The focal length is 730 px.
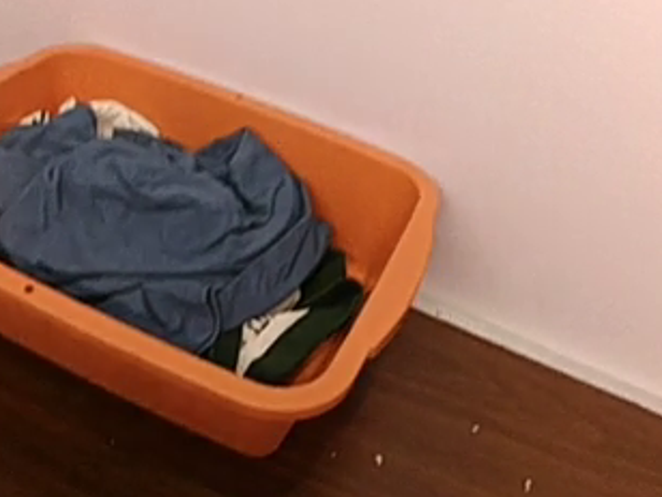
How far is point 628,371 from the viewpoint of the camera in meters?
0.601

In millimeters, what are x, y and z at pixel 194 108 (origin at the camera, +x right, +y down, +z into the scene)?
(-116, -119, 607)

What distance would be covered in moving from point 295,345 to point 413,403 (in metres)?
0.103

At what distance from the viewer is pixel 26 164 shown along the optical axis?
51.9cm

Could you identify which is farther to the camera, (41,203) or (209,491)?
(41,203)

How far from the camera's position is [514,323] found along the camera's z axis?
618 millimetres

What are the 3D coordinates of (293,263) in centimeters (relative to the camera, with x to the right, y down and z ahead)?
(-2.8, 1.1, 54.5)

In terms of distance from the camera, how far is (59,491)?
41.7 centimetres

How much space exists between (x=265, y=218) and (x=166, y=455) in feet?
0.624

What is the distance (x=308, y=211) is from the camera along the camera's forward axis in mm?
570

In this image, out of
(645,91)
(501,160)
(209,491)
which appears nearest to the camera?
(209,491)

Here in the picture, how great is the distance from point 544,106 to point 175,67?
0.310 metres

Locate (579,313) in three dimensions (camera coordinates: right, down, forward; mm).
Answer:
(212, 53, 596)

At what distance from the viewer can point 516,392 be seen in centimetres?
56.4

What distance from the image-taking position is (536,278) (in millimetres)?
595

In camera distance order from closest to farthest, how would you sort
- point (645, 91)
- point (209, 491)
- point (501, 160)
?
point (209, 491) → point (645, 91) → point (501, 160)

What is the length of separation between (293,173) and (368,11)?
0.144m

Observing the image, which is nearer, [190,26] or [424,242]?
[424,242]

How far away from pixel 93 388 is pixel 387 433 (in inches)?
8.31

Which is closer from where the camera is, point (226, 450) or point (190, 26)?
point (226, 450)

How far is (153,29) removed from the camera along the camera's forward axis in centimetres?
59.9

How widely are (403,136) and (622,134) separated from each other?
0.170 meters

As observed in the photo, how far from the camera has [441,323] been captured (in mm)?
606
